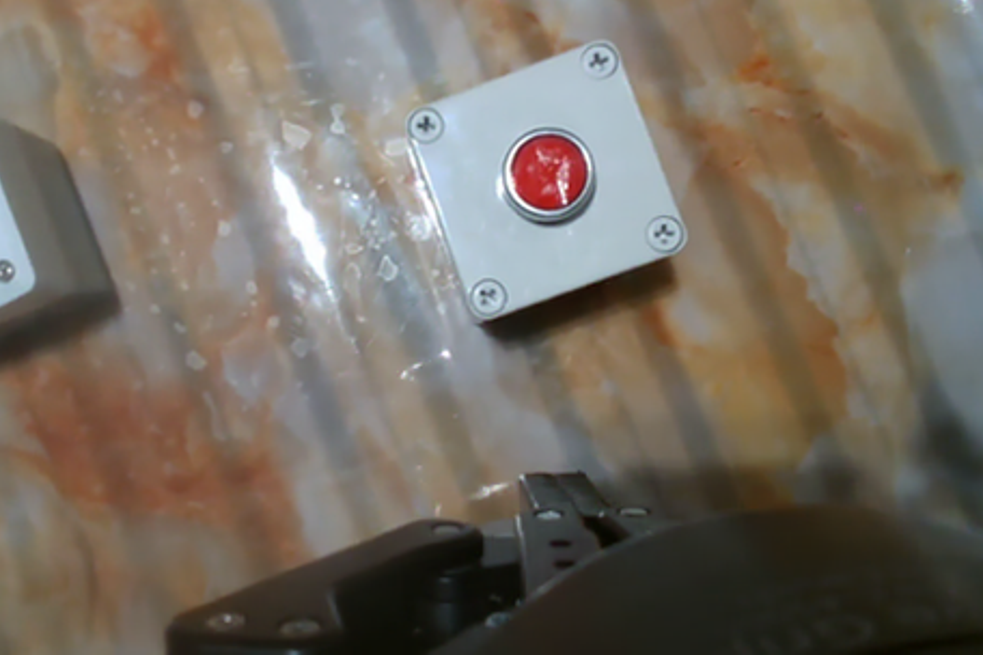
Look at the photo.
Input: In this image, is the small red button narrower than 0.042 m? Return a boolean.
Output: true
Input: What is the distance between the camera and the small red button? Report lengths in m. Number only.
Output: 0.304
